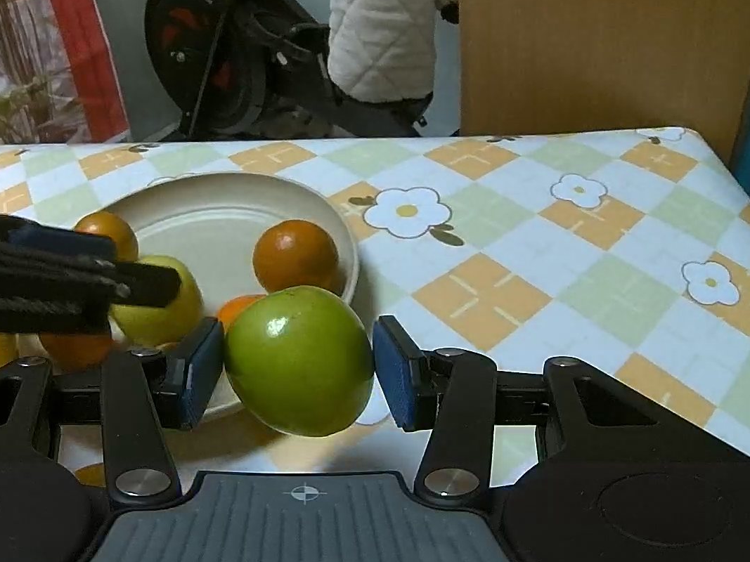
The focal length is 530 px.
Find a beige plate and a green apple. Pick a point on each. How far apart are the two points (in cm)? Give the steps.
Beige plate: at (203, 220), depth ≈ 34.3 cm
Green apple: at (296, 350), depth ≈ 12.8 cm
Offset across the image ≈ 6.8 cm
Depth offset = 34.3 - 12.8 = 21.5 cm
Total distance = √(offset across the image² + depth offset²) = √(6.8² + 21.5²) = 22.5 cm
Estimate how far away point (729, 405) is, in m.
0.172
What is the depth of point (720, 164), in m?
0.336
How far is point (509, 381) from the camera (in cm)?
8.7
